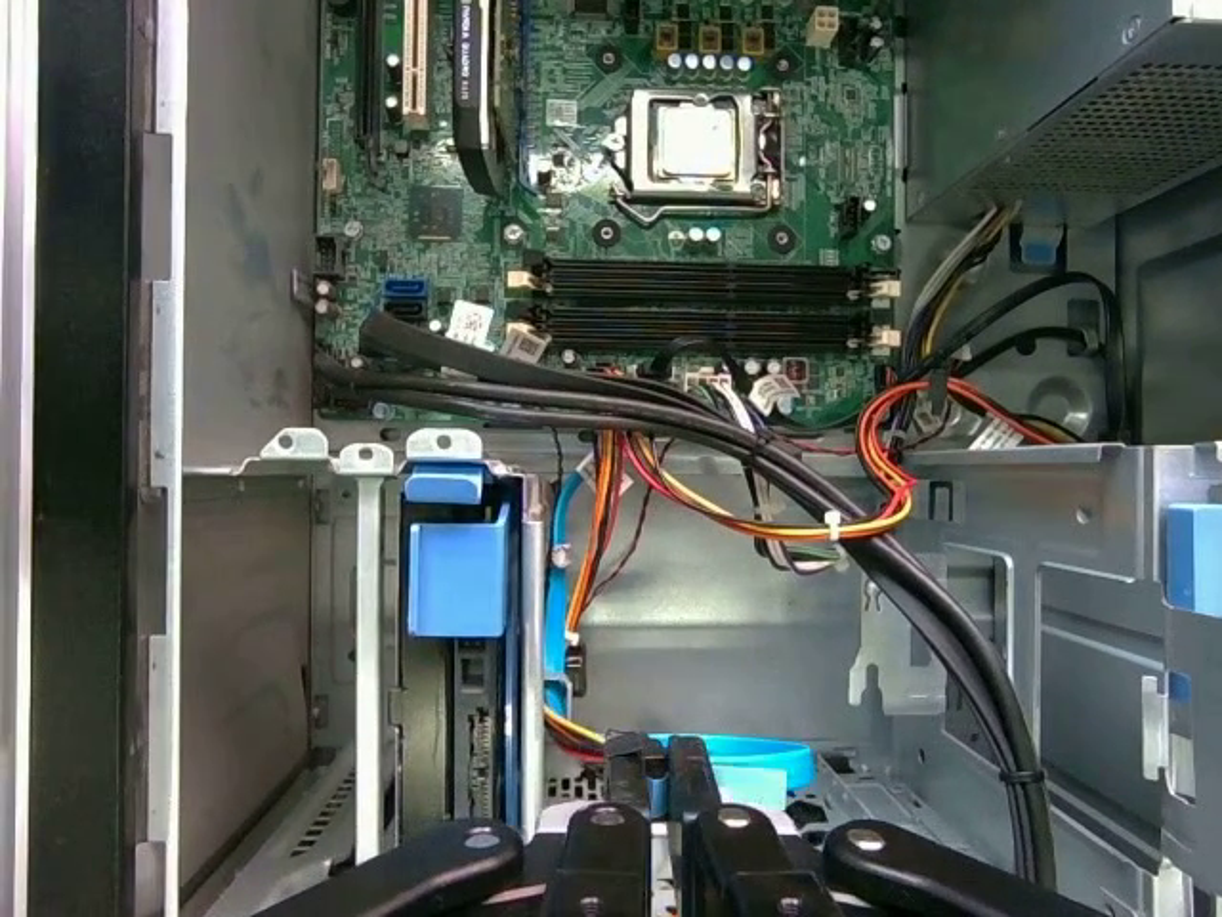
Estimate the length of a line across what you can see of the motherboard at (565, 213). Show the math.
Actual span ≈ 24.5 cm
Opposite edges: (317, 213), (894, 213)
Apparent span = 894 - 317 = 577 px
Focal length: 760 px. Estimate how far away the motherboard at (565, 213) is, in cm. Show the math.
Depth = focal length × actual span / apparent span = 760 × 24.5 / 577 = 32.3 cm
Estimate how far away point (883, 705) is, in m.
0.281
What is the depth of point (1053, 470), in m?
0.219
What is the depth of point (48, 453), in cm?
15.4
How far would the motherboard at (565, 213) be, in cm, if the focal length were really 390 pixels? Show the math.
Depth = focal length × actual span / apparent span = 390 × 24.5 / 577 = 16.6 cm
